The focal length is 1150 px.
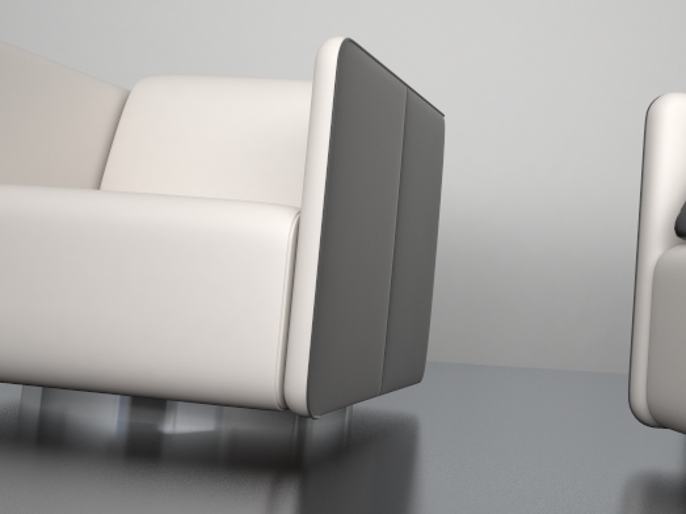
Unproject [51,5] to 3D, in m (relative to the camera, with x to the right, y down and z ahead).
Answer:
(-0.96, -0.83, 3.88)

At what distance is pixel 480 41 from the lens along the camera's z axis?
4.09 metres

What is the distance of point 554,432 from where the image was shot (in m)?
2.30

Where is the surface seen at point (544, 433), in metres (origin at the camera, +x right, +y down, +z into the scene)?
(0.39, 0.34, 2.26)

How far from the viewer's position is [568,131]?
4.14 metres

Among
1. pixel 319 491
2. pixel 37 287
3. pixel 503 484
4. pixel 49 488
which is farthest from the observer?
pixel 37 287

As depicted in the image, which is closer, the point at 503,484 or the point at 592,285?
the point at 503,484

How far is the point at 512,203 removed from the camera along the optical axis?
410 cm

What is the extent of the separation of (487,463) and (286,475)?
1.23ft

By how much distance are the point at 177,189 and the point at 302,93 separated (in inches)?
13.2

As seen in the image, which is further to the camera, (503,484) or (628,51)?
(628,51)

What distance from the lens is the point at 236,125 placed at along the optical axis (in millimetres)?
2515

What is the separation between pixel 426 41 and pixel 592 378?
4.29ft

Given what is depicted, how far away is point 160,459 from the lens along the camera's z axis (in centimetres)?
167

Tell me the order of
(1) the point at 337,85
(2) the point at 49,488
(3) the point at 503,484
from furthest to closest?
(1) the point at 337,85 > (3) the point at 503,484 > (2) the point at 49,488

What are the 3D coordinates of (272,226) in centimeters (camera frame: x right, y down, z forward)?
(-11, -5, 184)

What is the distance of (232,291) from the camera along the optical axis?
1.85m

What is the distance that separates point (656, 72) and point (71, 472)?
10.5 feet

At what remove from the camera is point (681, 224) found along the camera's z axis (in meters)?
1.94

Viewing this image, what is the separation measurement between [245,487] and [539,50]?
9.62 feet

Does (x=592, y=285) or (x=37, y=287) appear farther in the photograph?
(x=592, y=285)

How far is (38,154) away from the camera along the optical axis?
91.8 inches

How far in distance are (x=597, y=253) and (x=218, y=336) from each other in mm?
2560
